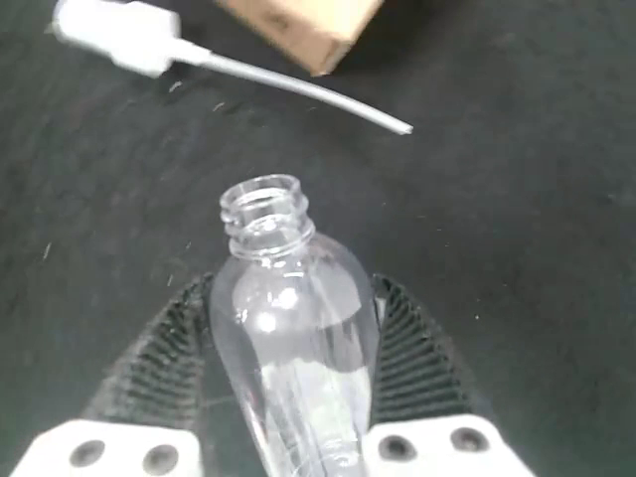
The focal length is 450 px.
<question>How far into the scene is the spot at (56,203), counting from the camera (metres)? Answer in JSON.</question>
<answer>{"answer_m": 0.202}</answer>
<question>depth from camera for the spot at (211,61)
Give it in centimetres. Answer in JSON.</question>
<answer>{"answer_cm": 19.9}</answer>
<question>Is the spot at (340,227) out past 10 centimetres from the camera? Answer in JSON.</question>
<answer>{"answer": true}</answer>
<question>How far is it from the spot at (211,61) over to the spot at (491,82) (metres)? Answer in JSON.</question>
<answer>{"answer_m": 0.129}</answer>
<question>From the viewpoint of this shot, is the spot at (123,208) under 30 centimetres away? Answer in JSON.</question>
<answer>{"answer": true}</answer>
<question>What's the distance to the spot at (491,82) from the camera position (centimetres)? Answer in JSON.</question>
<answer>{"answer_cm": 21.2}</answer>
